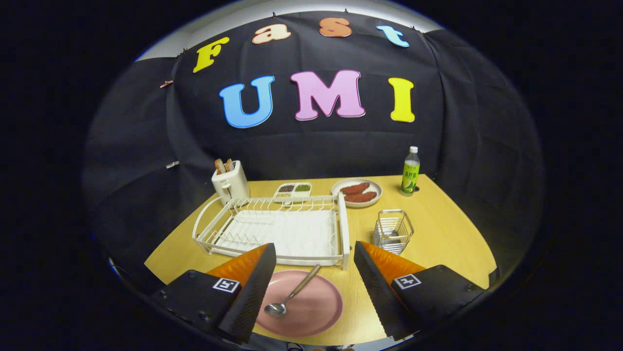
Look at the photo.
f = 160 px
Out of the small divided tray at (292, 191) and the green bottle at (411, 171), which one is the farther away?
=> The small divided tray.
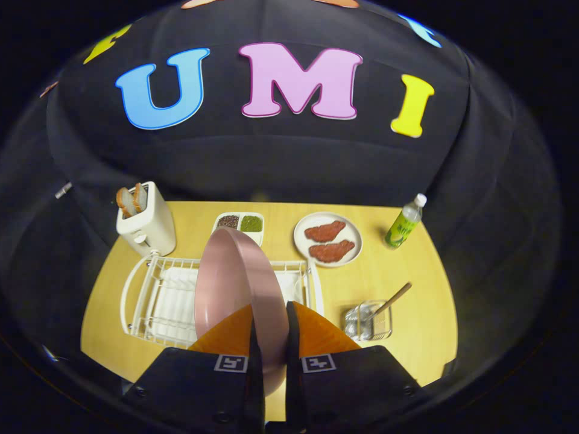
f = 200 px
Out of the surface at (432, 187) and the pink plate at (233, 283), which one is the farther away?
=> The surface at (432, 187).
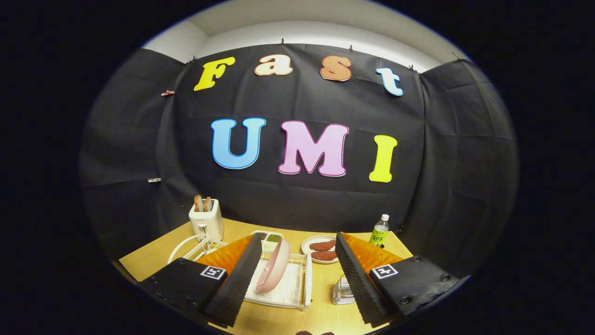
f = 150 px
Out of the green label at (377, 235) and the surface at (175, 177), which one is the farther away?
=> The surface at (175, 177).
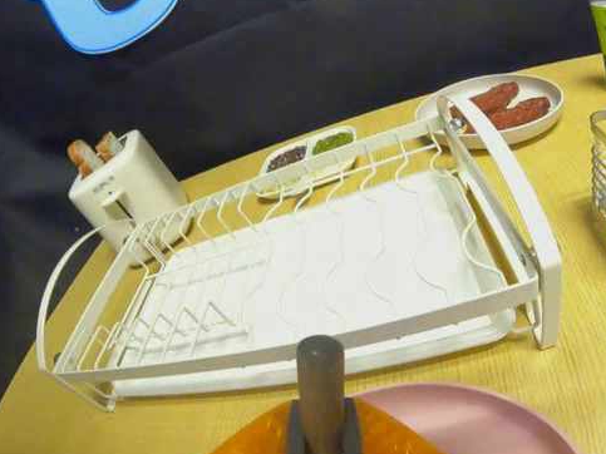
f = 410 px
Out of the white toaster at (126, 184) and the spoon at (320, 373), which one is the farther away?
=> The white toaster.
